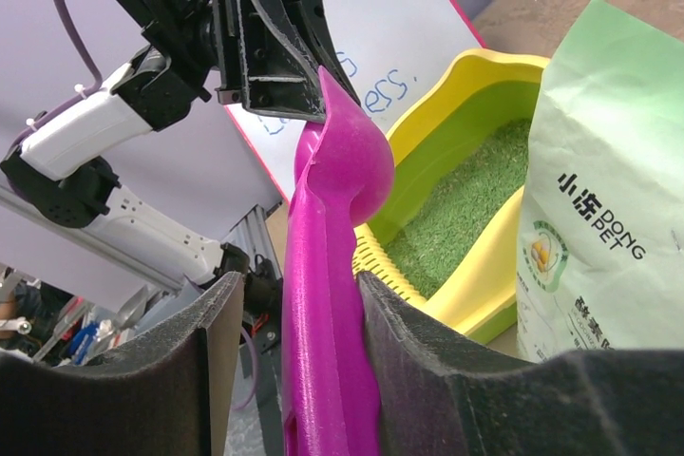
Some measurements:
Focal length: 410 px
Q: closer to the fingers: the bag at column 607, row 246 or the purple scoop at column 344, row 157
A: Between the bag at column 607, row 246 and the purple scoop at column 344, row 157, the closer to the fingers is the purple scoop.
